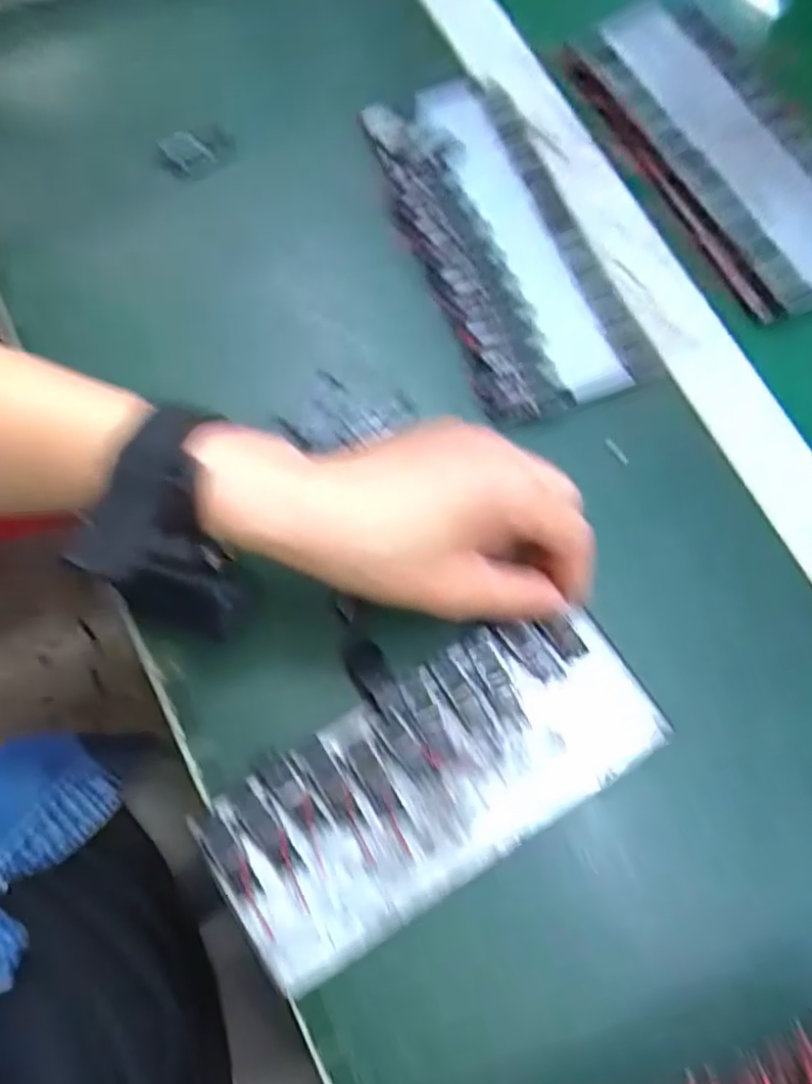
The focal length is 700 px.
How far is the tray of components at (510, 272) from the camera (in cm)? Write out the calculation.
Edges: (428, 88), (582, 405)
True span ≈ 18.9 cm
Span in the image = √((582 - 428)² + (405 - 88)²) = 352 px
Depth = focal length × true span / span in the image = 700 × 18.9 / 352 = 37.6 cm
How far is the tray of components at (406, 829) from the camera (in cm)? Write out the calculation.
Edges: (235, 913), (615, 650)
True span ≈ 20.1 cm
Span in the image = √((615 - 235)² + (913 - 650)²) = 462 px
Depth = focal length × true span / span in the image = 700 × 20.1 / 462 = 30.5 cm
